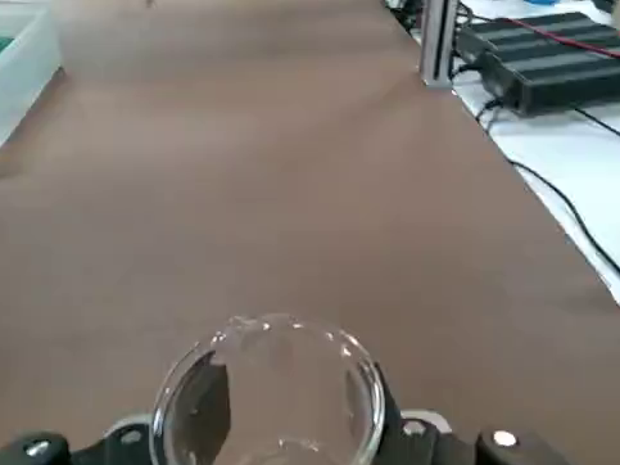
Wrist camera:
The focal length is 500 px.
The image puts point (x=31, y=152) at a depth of 67.0cm.
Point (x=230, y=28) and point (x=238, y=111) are 36.0cm apart.
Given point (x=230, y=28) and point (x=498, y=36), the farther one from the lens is point (x=230, y=28).
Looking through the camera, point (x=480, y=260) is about 49.7cm away.
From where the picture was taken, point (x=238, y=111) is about 74.1cm away.
